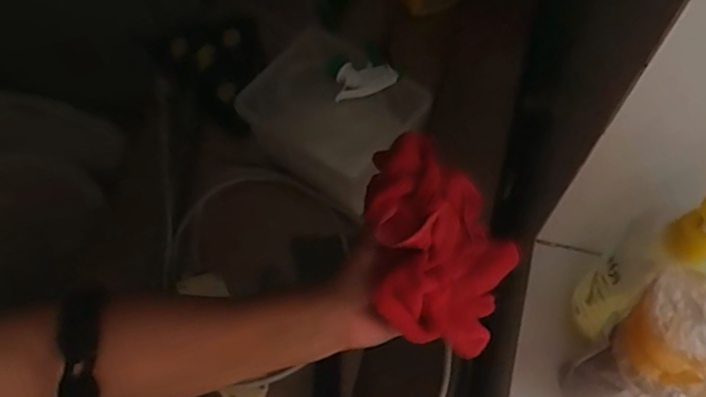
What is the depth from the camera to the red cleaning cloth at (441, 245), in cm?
46.2
